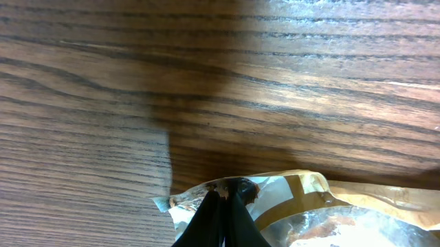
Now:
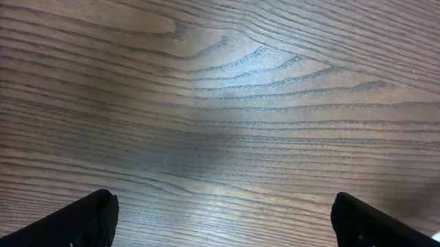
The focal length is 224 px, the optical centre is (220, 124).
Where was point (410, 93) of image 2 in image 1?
out of view
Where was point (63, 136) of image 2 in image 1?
out of view
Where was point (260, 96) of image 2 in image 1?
out of view
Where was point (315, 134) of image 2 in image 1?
out of view
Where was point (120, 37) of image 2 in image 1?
out of view
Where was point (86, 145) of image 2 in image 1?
out of view
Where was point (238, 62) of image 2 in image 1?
out of view
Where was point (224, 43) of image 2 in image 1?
out of view
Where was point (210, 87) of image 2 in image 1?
out of view
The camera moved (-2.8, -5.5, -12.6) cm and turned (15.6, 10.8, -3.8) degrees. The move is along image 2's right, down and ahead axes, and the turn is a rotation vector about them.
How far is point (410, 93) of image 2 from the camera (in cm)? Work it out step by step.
Same point in image 1: out of view, so can't triangulate
Depth by eye ≈ 20.1 cm
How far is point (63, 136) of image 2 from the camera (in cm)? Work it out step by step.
Same point in image 1: out of view, so can't triangulate
Depth by eye ≈ 17.2 cm
